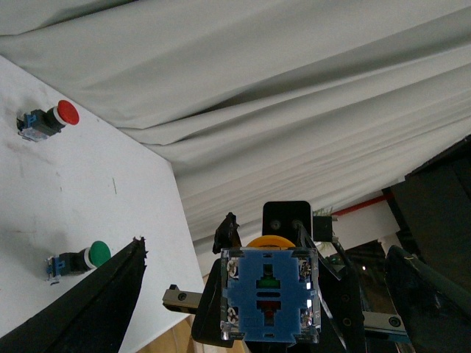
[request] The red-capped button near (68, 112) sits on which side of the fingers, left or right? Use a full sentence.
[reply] To reach the red-capped button near (68, 112), the hand has to go left.
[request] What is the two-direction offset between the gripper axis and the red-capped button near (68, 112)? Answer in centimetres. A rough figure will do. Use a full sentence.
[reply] It's 25 centimetres to the left and 6 centimetres down in the gripper's frame.
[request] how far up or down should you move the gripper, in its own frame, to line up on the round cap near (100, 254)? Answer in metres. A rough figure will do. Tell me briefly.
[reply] Move the gripper 0.21 metres down.
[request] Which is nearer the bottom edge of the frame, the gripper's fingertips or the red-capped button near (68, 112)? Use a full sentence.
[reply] The gripper's fingertips are nearer the bottom of the frame than the red-capped button near (68, 112).
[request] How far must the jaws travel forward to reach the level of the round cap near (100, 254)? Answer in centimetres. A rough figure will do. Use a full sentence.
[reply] The approach-axis offset between the TCP and the round cap near (100, 254) is 21 centimetres.
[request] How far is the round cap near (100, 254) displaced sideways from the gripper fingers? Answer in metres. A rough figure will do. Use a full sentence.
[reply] Seen from the wrist camera, the round cap near (100, 254) is offset from the fingertips by 0.19 metres to the left.
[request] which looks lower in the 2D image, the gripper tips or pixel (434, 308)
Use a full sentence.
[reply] Pixel (434, 308) is lower in the 2D image.
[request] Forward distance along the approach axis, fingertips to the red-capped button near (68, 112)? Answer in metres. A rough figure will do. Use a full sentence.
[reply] Along the tool axis, the red-capped button near (68, 112) sits beyond the tool tip by 0.34 metres.
